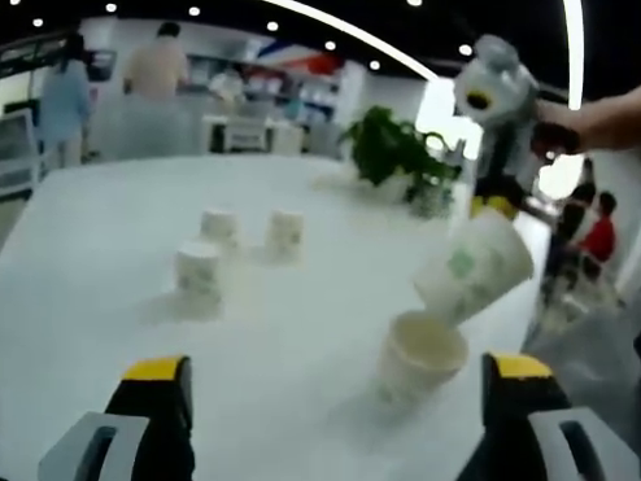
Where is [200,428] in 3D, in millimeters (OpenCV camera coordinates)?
(-104, 160, 180)

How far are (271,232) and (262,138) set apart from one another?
9.074 ft

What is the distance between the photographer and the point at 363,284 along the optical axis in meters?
0.44

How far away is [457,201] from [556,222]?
6.652 feet

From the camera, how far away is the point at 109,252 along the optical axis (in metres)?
0.36

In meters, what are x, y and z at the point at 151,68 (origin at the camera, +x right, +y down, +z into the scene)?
(-1.425, -1.431, 1.648)

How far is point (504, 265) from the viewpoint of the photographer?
6.20 inches

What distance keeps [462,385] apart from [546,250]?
1001 millimetres

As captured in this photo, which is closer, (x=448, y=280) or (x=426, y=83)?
(x=448, y=280)

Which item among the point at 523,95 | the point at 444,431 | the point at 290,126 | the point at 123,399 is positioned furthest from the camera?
the point at 290,126

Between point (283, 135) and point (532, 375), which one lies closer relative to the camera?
point (532, 375)

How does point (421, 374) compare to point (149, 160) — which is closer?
point (421, 374)

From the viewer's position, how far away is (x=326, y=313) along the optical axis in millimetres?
357

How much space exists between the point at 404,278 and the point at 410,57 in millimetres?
5487

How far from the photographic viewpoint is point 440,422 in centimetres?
22.1

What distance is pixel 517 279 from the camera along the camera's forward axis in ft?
0.52

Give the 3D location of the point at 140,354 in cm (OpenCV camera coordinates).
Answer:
(-18.9, 11.8, 22.6)

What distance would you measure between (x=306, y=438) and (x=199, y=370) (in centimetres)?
12.3

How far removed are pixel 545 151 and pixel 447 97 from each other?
5.85 meters

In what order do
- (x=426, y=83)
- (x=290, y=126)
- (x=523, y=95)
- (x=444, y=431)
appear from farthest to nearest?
(x=426, y=83) > (x=290, y=126) > (x=444, y=431) > (x=523, y=95)

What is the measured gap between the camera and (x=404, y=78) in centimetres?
525.0

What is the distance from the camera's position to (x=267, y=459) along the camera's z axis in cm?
17.0

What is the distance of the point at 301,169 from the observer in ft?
3.59
